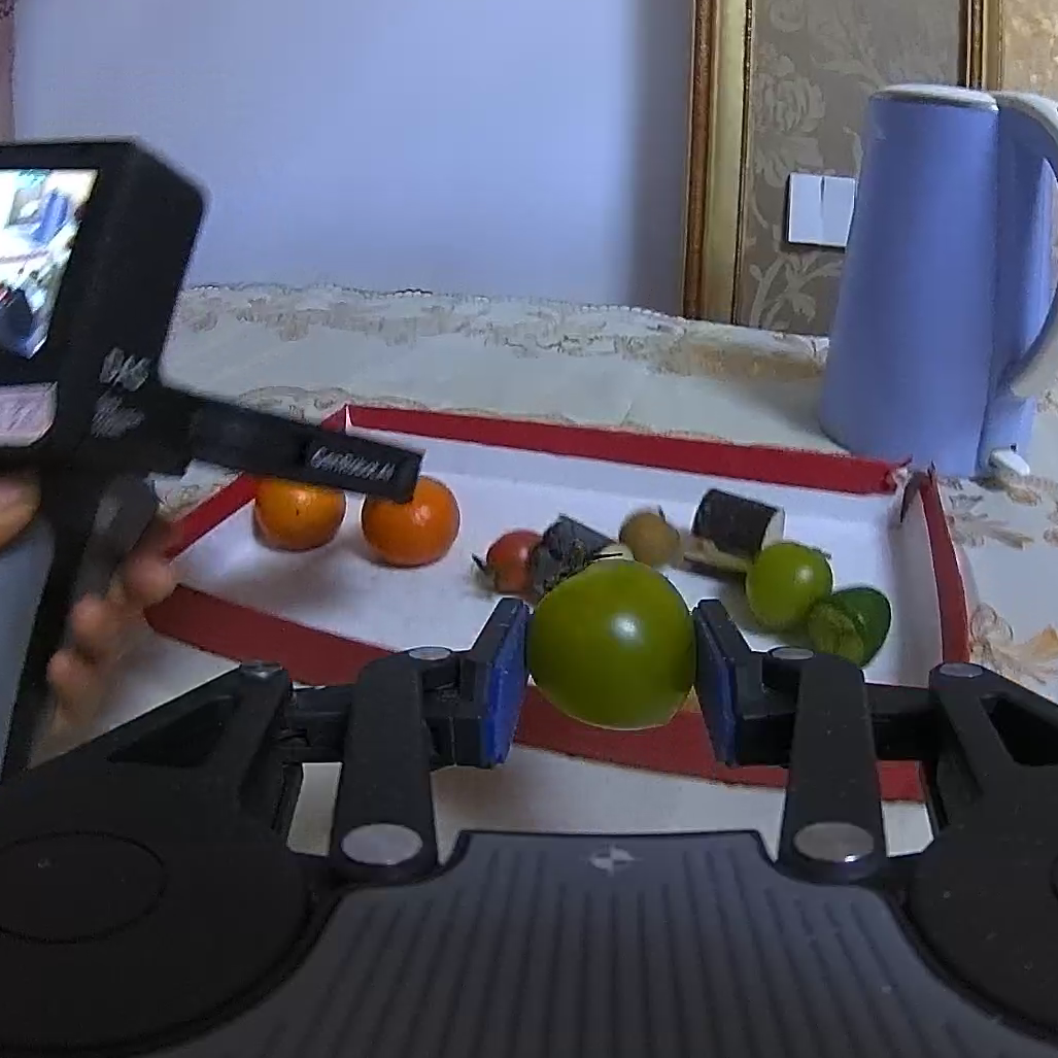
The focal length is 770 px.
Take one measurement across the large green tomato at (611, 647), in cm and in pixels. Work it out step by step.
Real size ~ 3.0 cm
Edges: (611, 559), (611, 727)
Apparent size = 727 - 559 = 168 px
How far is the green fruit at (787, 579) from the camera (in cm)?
30.8
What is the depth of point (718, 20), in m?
0.86
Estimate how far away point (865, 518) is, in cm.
37.7
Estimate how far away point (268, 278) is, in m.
1.13
